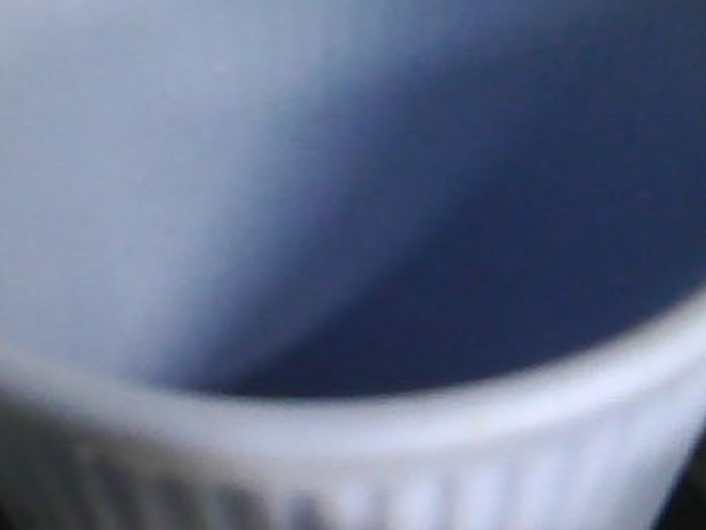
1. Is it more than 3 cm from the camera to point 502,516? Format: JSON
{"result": true}
